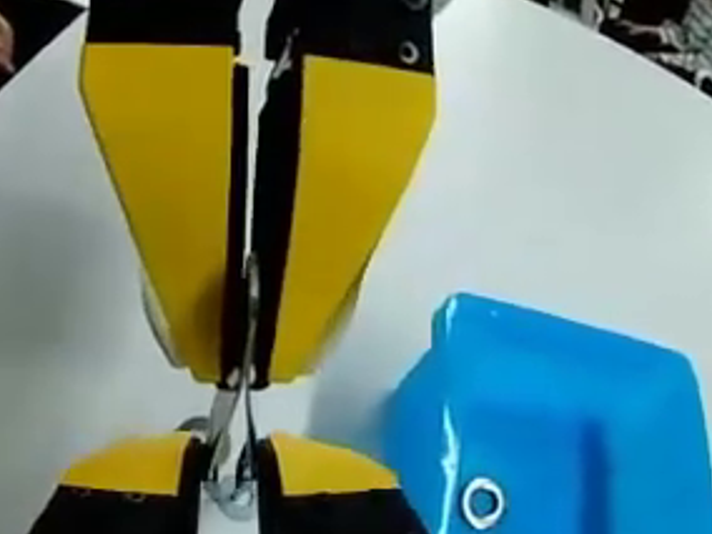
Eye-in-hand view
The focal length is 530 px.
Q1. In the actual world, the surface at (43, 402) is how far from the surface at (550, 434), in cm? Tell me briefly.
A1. Best guess: 19.3 cm.

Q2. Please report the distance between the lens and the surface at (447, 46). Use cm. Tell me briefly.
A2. Roughly 40.8 cm.

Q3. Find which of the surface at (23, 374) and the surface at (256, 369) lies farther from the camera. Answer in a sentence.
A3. That's the surface at (23, 374).

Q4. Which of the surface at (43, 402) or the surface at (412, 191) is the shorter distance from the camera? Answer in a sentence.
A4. The surface at (43, 402) is closer to the camera.

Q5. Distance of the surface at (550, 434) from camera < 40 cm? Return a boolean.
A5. True

